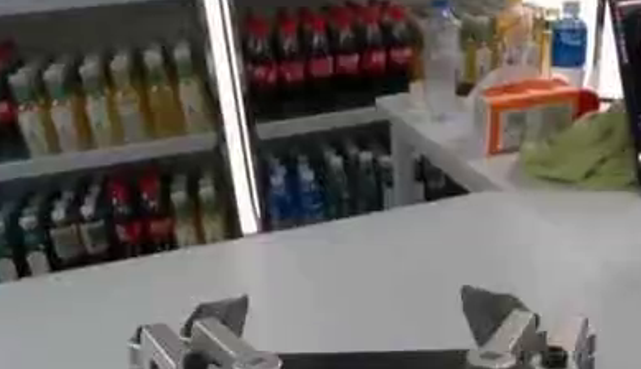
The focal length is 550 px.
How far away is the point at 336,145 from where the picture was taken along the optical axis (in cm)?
157.8

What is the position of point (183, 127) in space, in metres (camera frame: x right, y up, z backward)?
(-0.333, 0.138, -1.350)

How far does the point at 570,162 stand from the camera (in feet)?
2.33

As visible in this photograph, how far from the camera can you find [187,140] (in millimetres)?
1338

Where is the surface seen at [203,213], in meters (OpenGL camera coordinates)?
(-0.301, -0.075, -1.423)

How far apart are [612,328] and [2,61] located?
53.73 inches

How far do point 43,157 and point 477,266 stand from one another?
43.43 inches

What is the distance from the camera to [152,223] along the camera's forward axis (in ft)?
4.56

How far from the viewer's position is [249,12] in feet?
5.05

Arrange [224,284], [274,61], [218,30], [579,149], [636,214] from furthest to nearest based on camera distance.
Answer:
1. [274,61]
2. [218,30]
3. [579,149]
4. [636,214]
5. [224,284]

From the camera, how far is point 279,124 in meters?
1.36

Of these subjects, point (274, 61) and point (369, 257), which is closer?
point (369, 257)

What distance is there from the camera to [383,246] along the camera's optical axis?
607 mm

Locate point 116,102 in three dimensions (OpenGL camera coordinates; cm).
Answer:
(-47.9, 19.1, -130.1)

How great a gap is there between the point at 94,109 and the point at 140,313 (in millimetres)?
895

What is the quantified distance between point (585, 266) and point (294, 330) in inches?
11.60

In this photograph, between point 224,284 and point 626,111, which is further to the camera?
point 626,111

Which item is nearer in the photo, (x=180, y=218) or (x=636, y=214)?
(x=636, y=214)

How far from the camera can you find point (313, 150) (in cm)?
158.3

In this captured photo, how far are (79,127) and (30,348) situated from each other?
0.91m

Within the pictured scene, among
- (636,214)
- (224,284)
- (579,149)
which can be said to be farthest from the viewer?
(579,149)

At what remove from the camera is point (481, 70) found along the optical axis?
144.7cm

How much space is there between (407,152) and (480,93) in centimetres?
41.9
